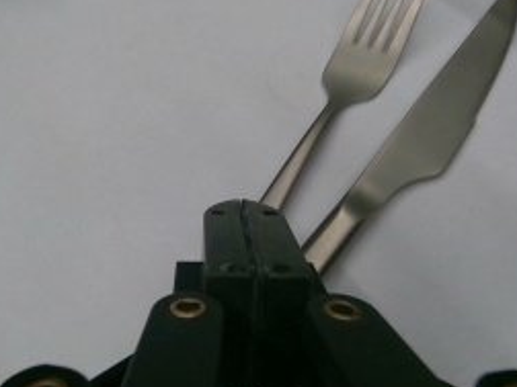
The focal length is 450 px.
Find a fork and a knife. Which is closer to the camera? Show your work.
Fork: pixel (372, 44), depth: about 17.4 cm
Knife: pixel (419, 148), depth: about 14.9 cm
Comparison: 14.9 < 17.4
Closer to the camera: knife
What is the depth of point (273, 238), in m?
0.086
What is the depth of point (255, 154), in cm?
15.9
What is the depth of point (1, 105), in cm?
19.3
